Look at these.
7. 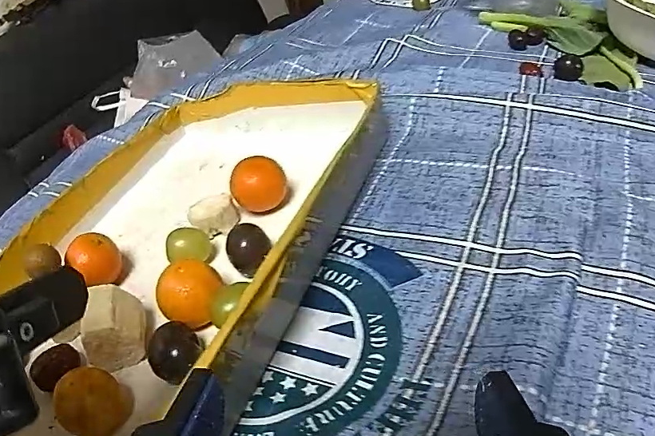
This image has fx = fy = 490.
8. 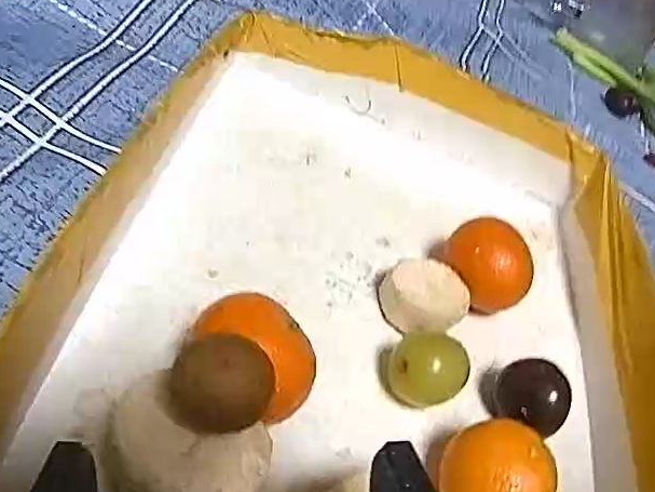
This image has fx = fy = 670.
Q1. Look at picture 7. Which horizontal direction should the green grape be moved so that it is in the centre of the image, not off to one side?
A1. Right

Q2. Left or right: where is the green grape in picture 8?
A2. Right

